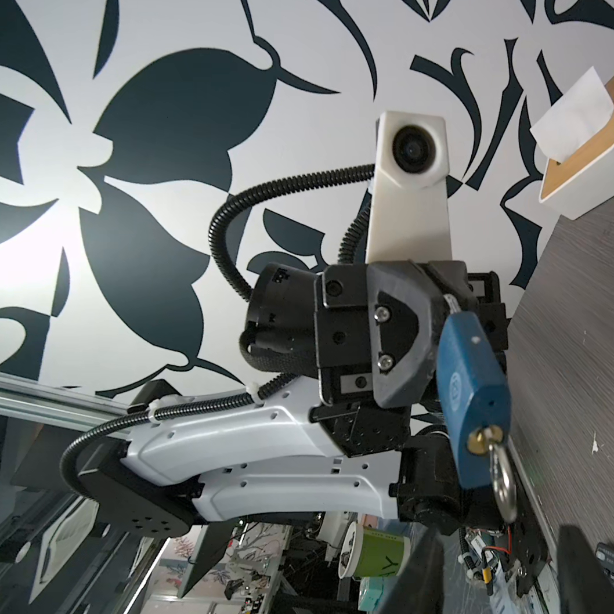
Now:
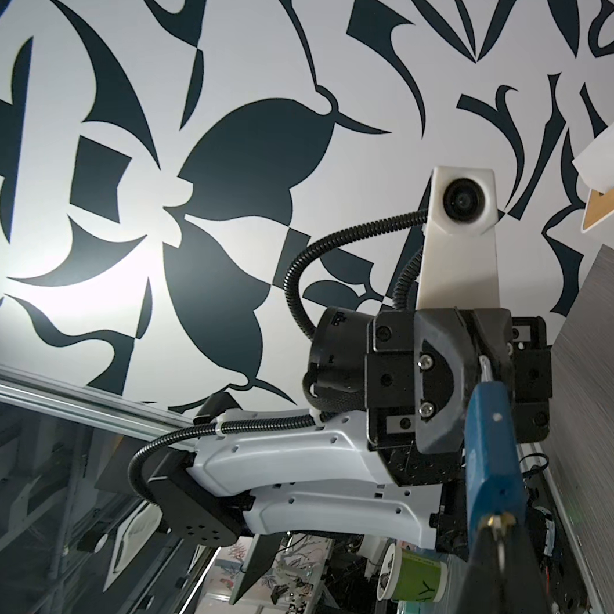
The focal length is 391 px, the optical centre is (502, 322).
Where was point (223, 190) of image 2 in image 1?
[149, 150]
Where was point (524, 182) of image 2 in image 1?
[482, 151]
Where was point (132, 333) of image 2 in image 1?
[47, 310]
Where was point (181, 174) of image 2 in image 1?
[97, 130]
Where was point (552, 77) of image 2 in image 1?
[508, 42]
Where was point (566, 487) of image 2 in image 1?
[527, 451]
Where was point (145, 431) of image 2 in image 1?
[69, 418]
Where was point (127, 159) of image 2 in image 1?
[28, 110]
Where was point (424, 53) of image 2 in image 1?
[374, 8]
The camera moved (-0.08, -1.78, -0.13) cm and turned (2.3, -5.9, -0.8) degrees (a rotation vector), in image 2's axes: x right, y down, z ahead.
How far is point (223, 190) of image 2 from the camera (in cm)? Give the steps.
In image 1: (149, 150)
Lens distortion: small, but non-square pixels can throw off triangulation
Estimated depth ≈ 58.1 cm
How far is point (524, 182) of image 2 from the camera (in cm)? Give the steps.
In image 1: (482, 151)
Lens distortion: small, but non-square pixels can throw off triangulation
Estimated depth ≈ 65.5 cm
